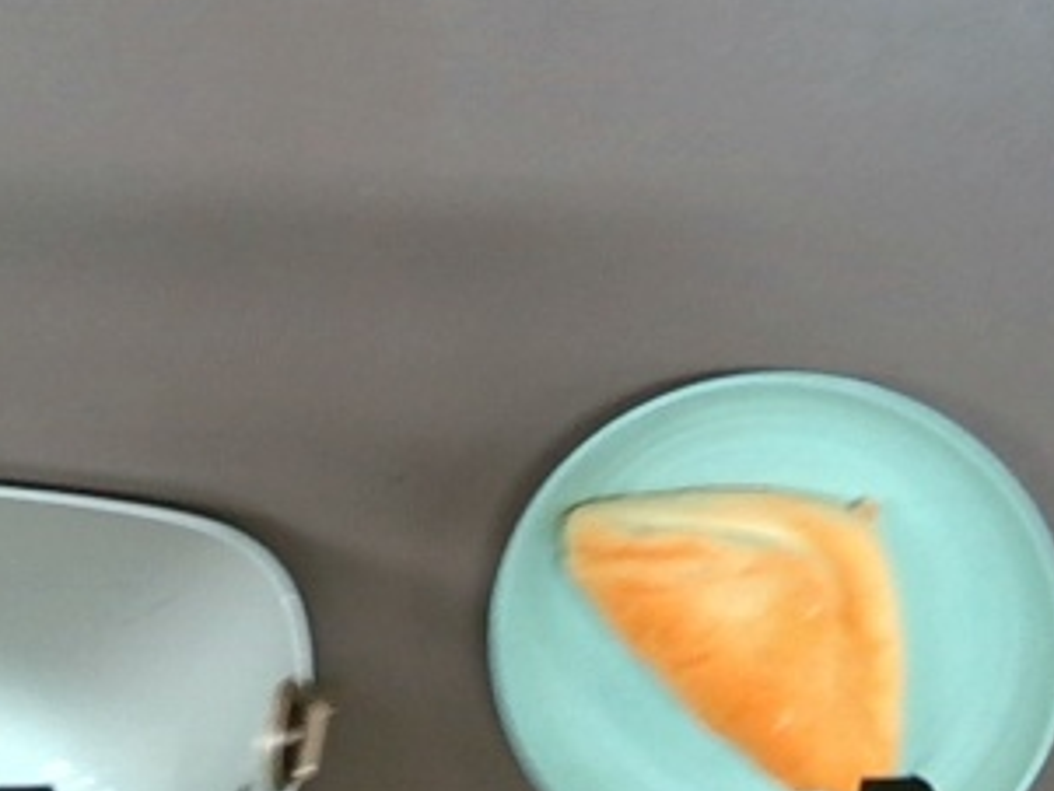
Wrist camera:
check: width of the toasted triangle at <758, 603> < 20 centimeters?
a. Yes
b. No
a
